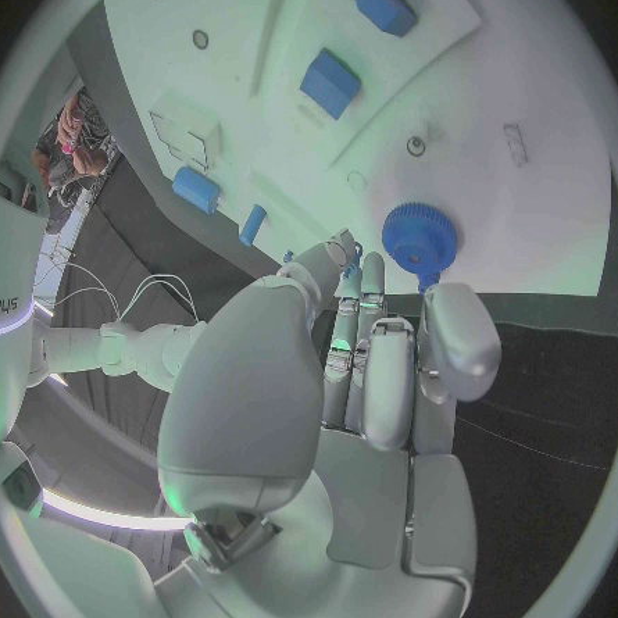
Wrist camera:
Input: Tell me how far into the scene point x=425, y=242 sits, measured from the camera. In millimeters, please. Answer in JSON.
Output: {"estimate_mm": 118}
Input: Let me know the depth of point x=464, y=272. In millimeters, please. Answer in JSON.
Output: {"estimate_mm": 132}
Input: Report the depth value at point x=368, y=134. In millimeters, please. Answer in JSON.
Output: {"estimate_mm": 91}
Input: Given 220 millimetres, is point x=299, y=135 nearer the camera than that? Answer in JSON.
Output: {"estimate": true}
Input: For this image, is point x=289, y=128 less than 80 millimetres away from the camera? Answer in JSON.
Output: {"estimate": false}
